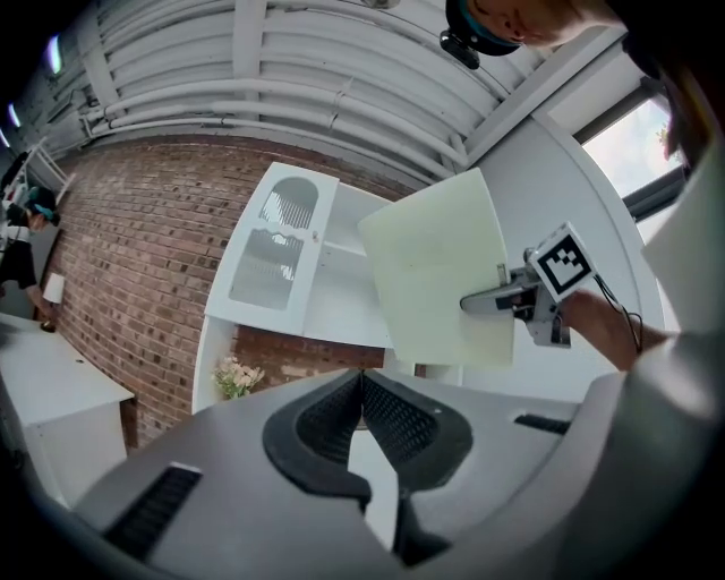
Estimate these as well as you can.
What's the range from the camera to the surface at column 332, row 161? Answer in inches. 43.0 in
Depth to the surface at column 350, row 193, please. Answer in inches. 27.5 in
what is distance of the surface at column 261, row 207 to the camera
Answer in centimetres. 50.6 cm
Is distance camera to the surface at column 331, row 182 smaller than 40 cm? nope
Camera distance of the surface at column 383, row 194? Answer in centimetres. 116.8 cm
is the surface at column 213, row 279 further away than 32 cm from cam yep
